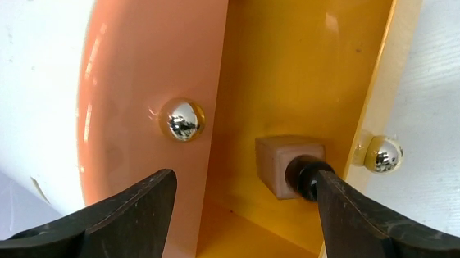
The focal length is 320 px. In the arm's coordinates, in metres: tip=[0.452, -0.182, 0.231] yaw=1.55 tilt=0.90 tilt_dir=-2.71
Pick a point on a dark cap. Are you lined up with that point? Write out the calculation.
Dark cap: at (305, 176)
Spot straight below the gripper: (289, 160)
Offset right in the picture: about 0.015 m
Offset up in the picture: about -0.006 m
Picture right, in the arm's axes = (cos(yaw), sin(yaw)) = (cos(1.55), sin(1.55)) = (0.021, 1.000)
Picture up, in the arm's axes = (-sin(yaw), cos(yaw)) = (-1.000, 0.021)
Move = offset right * picture right + offset up * picture up = 0.015 * (0.021, 1.000) + (-0.006) * (-1.000, 0.021) = (0.006, 0.015) m
Target = tip + move = (0.452, -0.182) + (0.006, 0.015) = (0.458, -0.167) m
Length of the move = sqrt(0.006^2 + 0.015^2) = 0.016 m
Lined up (within 0.02 m)? 0.016 < 0.02, so yes
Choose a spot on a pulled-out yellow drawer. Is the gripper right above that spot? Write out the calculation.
Pulled-out yellow drawer: at (303, 39)
Spot straight below the gripper: (289, 160)
Offset right in the picture: about -0.013 m, ignoring height (the point only appears right of the landing spot because of the viewpoint)
Offset up in the picture: about 0.083 m
Picture right, in the arm's axes = (cos(yaw), sin(yaw)) = (cos(1.55), sin(1.55)) = (0.021, 1.000)
Picture up, in the arm's axes = (-sin(yaw), cos(yaw)) = (-1.000, 0.021)
Move = offset right * picture right + offset up * picture up = -0.013 * (0.021, 1.000) + 0.083 * (-1.000, 0.021) = (-0.083, -0.011) m
Target = tip + move = (0.452, -0.182) + (-0.083, -0.011) = (0.369, -0.193) m
Length of the move = sqrt((-0.083)^2 + (-0.011)^2) = 0.084 m
Lined up (within 0.02 m)? 0.084 >= 0.02, so no
